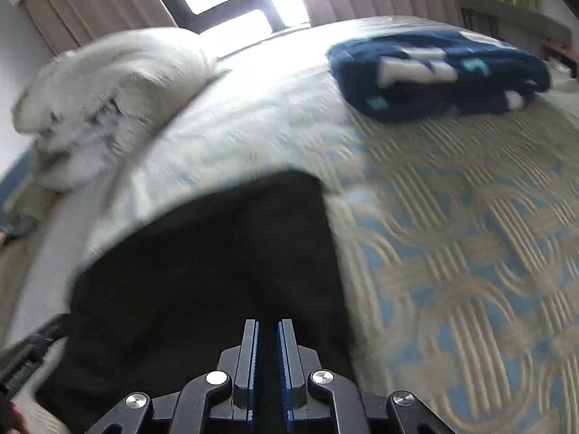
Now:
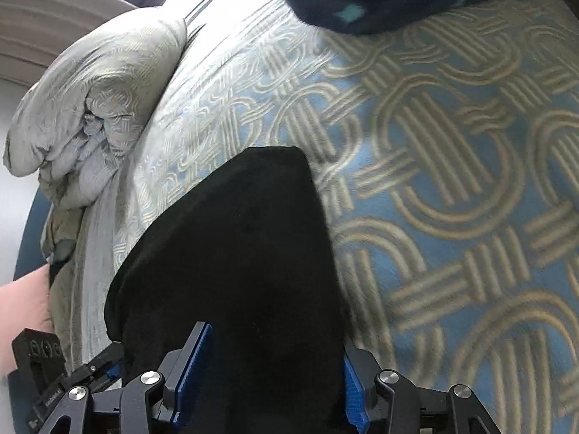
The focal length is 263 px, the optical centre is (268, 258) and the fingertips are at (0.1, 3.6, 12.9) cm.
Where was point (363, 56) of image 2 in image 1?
[376, 136]
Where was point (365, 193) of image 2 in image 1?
[363, 217]
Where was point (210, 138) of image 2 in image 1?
[234, 163]
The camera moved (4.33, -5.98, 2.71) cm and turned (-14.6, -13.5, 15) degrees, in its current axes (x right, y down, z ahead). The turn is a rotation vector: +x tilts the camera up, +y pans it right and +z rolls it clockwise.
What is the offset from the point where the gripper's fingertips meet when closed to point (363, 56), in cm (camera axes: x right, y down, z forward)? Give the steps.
Same point in image 1: (376, 136)
Lens distortion: too large to triangulate
Estimated depth ~ 12.5 cm
Right of the camera ~ 6.2 cm
Down from the camera ~ -13.2 cm
From the fingertips = (right, down, depth) - fingertips = (6.2, -13.2, 12.5) - (0.1, 3.6, 12.9) = (6.1, -16.8, -0.4) cm
Between the fingers? no
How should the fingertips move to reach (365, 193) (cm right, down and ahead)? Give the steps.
Same point in image 1: (363, 217)
Lens distortion: small
Without the rotation = (363, 217) rotated by (14.6, 13.5, -15) degrees = (427, 95)
Shift in y = 95 - 193 = -98 px
Pixels from centre = 95 - 258 = -163 px
Depth = (focal length * move down - pixels from centre * move ahead) / shift = (263 * (-5.98) - (-163) * 2.71) / (-98) = (-1572.74 - (-441.73)) / (-98) = -1131.01 / (-98) = 11.5 cm
Right of the camera ~ 4.6 cm
Down from the camera ~ -3.0 cm
From the fingertips = (right, down, depth) - fingertips = (4.6, -3.0, 11.5) - (0.1, 3.6, 12.9) = (4.5, -6.6, -1.4) cm
Between the fingers? no
